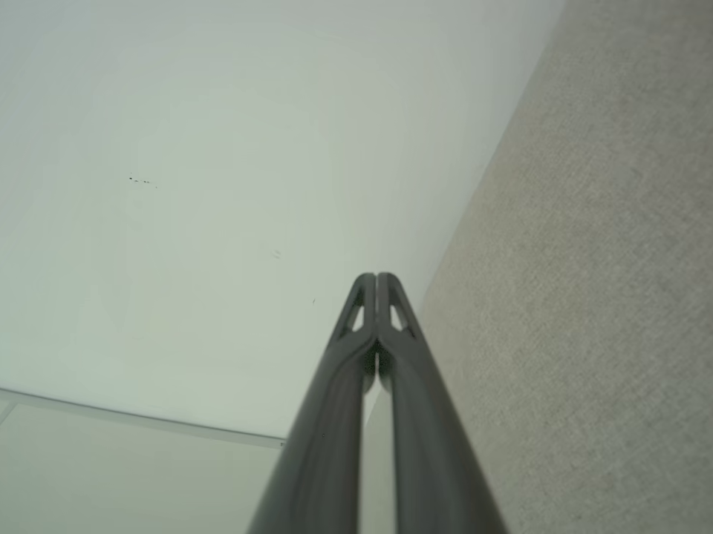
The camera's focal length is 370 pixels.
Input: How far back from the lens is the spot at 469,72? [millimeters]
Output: 506
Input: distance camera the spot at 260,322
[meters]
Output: 0.842
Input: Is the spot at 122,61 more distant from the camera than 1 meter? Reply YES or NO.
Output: NO
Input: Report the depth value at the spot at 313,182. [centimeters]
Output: 62.8
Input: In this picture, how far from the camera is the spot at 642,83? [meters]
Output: 0.187
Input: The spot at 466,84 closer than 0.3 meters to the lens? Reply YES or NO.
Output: NO
